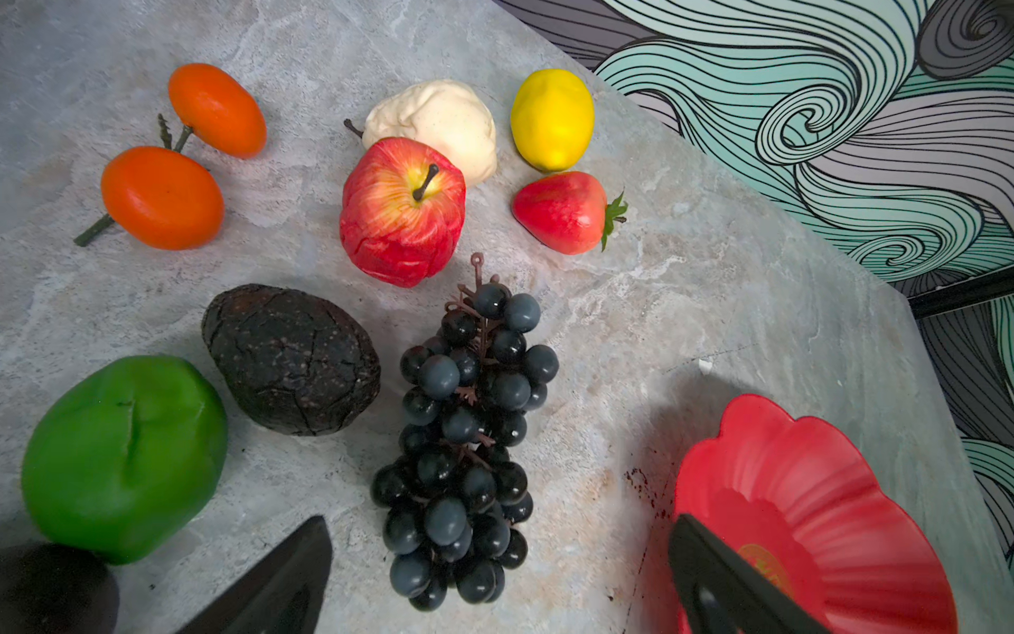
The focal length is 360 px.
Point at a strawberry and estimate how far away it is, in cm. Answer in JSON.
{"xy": [561, 210], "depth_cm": 26.3}
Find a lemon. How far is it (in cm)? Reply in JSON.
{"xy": [554, 109], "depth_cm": 27.8}
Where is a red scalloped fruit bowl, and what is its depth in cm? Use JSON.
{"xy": [779, 485], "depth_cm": 29.3}
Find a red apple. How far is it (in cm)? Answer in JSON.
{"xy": [403, 196], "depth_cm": 17.2}
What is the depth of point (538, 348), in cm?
17.5
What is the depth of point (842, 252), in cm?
57.8
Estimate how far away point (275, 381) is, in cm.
13.4
